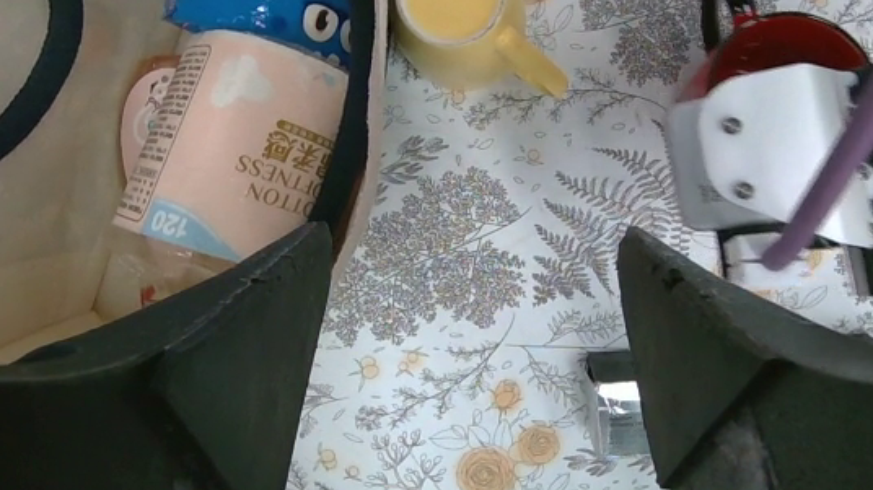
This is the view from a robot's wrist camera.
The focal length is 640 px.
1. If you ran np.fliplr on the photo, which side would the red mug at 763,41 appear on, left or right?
left
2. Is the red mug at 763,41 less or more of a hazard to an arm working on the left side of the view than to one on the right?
less
